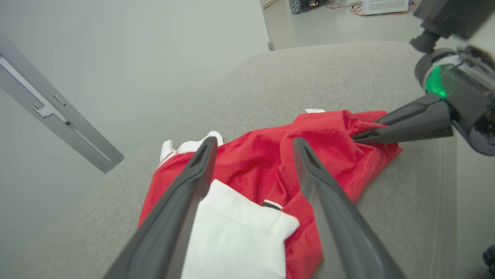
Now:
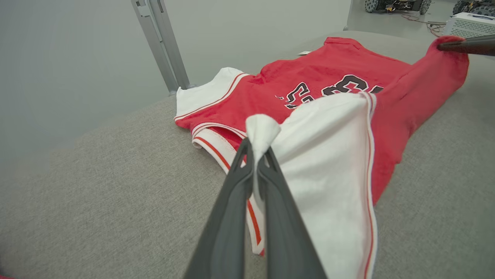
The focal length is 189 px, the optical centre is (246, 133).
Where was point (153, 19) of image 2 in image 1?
[58, 113]
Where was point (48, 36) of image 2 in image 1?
out of view
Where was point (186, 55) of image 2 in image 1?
[108, 132]
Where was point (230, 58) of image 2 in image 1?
[159, 115]
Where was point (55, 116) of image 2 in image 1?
out of view
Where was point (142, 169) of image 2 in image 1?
out of view
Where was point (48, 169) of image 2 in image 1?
out of view
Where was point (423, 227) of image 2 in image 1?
out of view
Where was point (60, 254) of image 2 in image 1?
out of view
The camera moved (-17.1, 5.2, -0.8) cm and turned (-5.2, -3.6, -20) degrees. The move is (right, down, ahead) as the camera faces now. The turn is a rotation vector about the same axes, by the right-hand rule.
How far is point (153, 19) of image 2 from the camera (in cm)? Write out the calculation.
Same point in image 1: (58, 113)
Lens distortion: too large to triangulate
Estimated depth ≈ 52.0 cm
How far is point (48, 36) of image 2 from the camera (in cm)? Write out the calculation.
Same point in image 1: out of view, so can't triangulate
Estimated depth ≈ 40.9 cm
